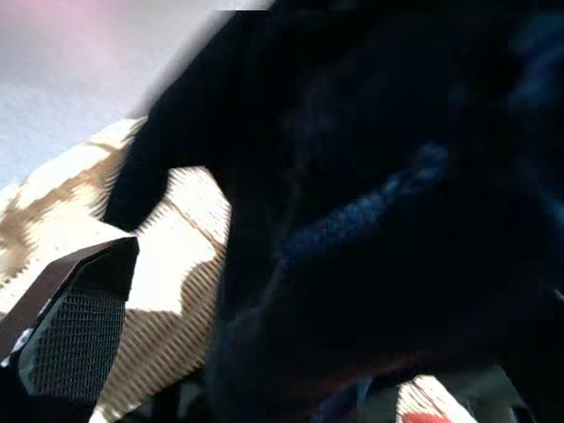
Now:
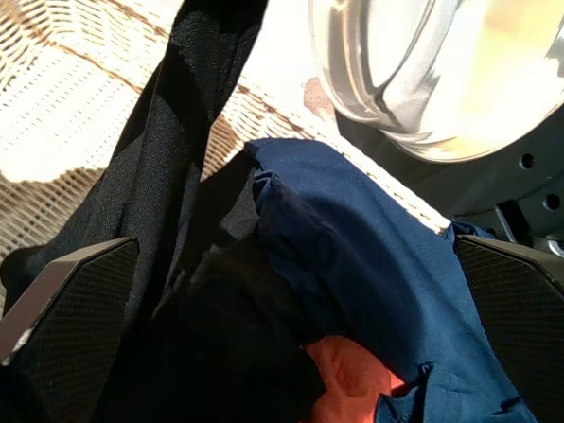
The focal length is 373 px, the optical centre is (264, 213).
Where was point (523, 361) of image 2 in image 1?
on the gripper
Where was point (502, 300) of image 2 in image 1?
on the gripper
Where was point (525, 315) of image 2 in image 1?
on the gripper
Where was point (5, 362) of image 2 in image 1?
on the gripper
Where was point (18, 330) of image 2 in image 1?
on the gripper
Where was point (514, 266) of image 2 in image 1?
on the gripper
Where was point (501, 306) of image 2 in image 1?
on the gripper
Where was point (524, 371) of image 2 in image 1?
on the gripper
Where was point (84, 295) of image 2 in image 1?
on the gripper
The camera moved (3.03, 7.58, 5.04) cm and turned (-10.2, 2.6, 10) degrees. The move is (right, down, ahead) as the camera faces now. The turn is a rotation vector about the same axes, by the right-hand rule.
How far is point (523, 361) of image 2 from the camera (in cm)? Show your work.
Same point in image 1: it moves with the camera, so can't triangulate
Depth by eye ≈ 7.8 cm
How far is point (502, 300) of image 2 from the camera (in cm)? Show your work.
Same point in image 1: it moves with the camera, so can't triangulate
Depth by eye ≈ 8.4 cm
